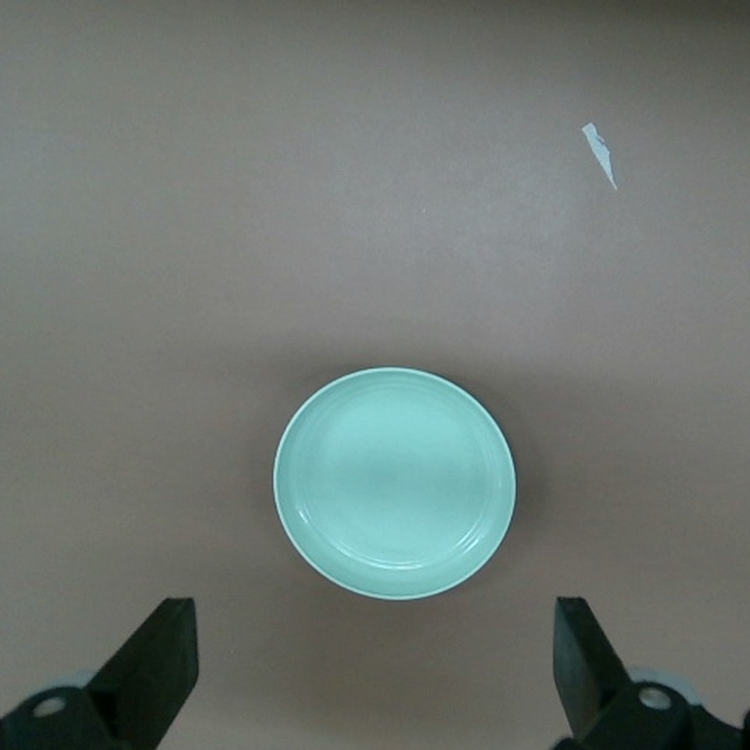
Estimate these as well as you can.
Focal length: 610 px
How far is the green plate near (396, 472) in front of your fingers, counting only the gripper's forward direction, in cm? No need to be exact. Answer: ~35 cm
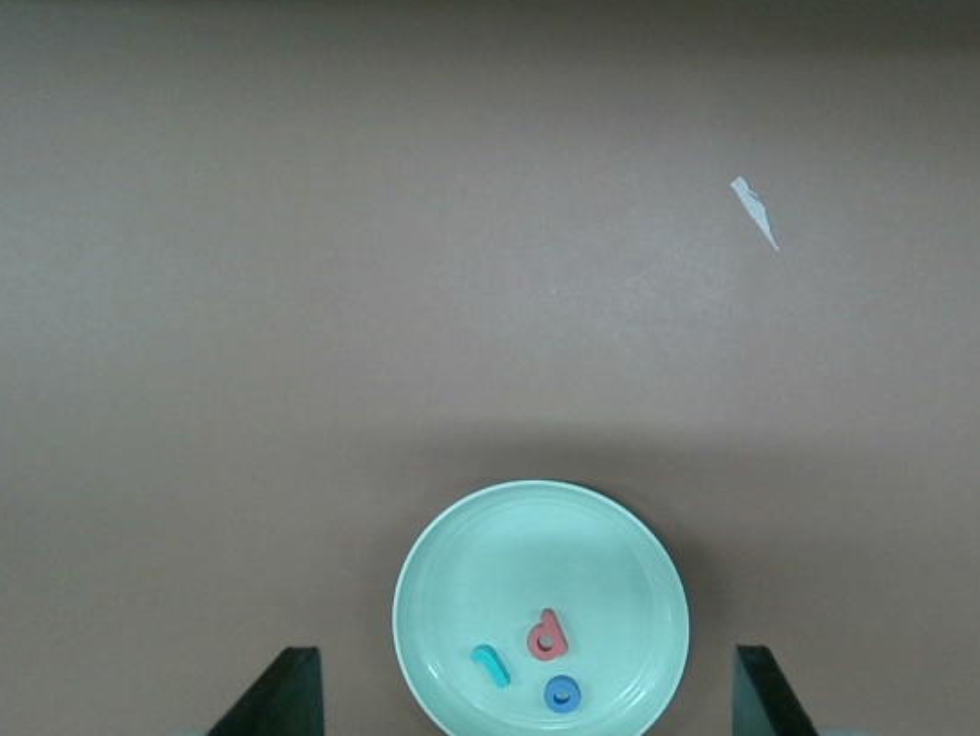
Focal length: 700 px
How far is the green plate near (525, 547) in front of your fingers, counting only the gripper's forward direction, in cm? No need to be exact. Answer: ~31 cm
